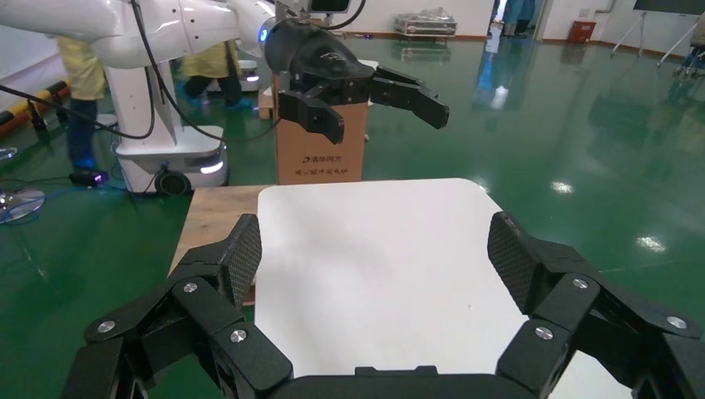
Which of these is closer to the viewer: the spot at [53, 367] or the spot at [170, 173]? spot at [53, 367]
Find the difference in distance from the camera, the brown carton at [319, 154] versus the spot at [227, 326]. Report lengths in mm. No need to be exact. 1775
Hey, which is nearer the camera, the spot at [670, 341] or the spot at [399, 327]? spot at [670, 341]
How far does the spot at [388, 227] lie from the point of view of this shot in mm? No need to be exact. 798
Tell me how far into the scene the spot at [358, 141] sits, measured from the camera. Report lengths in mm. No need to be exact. 1855
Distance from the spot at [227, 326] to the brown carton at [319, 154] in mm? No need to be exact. 1804
